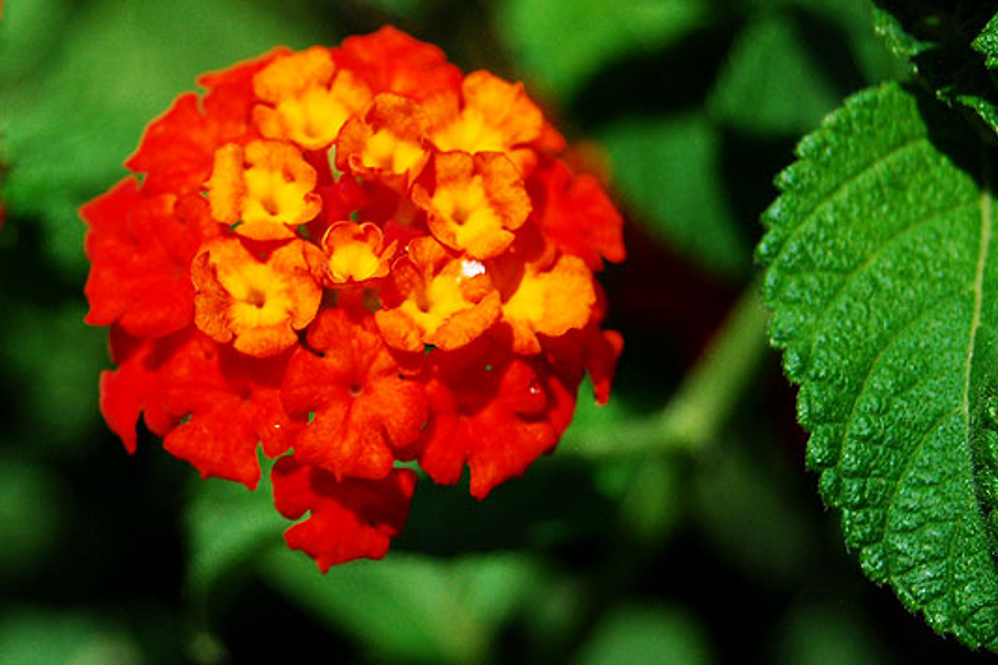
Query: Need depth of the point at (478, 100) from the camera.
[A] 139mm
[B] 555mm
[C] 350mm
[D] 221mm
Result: [A] 139mm
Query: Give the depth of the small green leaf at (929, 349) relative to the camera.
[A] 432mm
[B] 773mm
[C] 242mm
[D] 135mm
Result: [D] 135mm
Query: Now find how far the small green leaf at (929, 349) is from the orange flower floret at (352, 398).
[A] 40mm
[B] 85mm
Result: [A] 40mm
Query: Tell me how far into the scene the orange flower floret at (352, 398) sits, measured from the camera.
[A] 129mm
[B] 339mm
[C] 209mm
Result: [A] 129mm
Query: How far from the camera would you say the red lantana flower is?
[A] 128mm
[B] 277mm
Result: [A] 128mm
